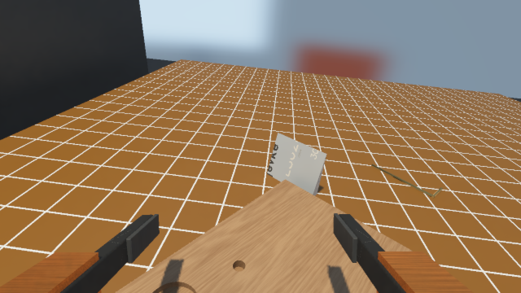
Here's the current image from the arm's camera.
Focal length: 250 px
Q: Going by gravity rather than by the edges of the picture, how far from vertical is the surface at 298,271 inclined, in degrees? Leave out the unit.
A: 90
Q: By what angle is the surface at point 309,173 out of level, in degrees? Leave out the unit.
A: 77
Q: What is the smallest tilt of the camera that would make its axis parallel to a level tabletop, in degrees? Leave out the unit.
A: 29
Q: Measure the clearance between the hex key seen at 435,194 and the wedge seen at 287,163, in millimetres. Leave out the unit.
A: 117
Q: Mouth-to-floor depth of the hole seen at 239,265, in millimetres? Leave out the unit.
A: 8
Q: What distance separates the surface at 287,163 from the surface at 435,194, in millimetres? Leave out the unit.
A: 186
